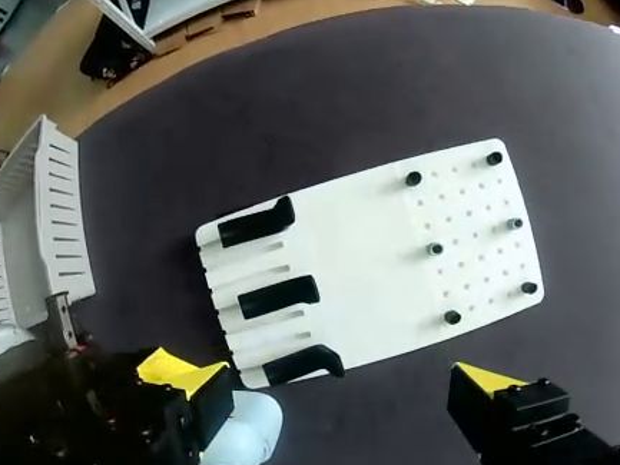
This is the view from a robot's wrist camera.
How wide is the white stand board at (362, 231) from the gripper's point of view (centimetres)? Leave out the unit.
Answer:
15.9
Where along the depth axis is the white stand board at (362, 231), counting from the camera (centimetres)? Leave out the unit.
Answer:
24.8
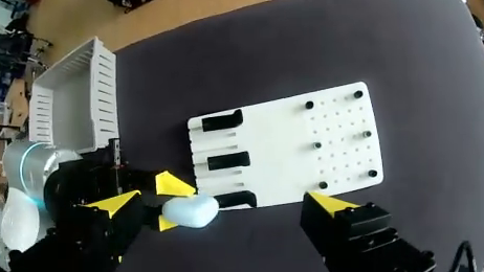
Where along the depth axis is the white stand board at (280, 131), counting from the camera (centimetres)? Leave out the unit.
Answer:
32.6
